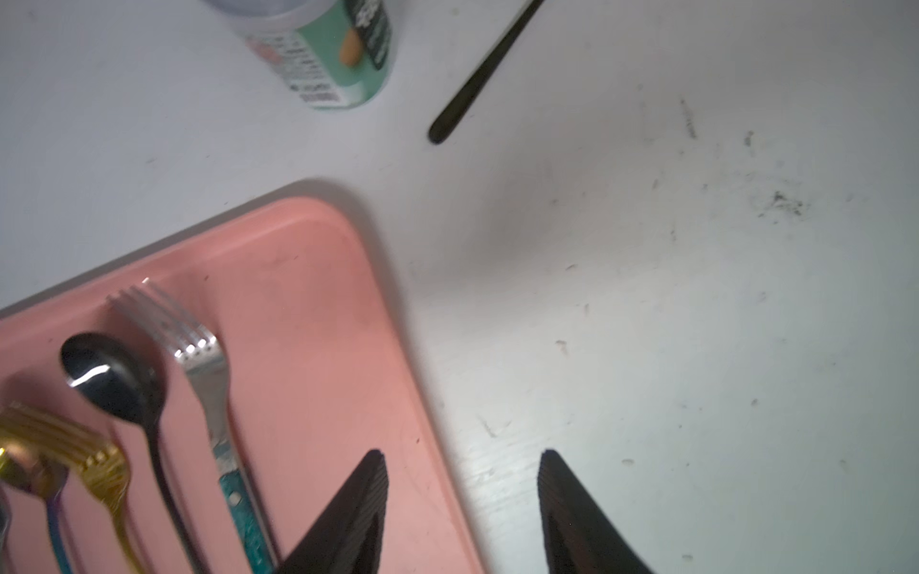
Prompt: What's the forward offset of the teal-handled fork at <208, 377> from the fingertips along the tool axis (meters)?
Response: Roughly 0.076 meters ahead of the tips.

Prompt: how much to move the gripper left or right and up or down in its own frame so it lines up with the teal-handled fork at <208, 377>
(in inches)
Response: The gripper should go 5.6 inches left and 1.4 inches down.

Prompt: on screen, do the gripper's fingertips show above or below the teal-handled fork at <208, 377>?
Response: The gripper's fingertips appear below the teal-handled fork at <208, 377> in the image.

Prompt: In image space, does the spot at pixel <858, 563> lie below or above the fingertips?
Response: In the shot, the spot at pixel <858, 563> is below the fingertips.

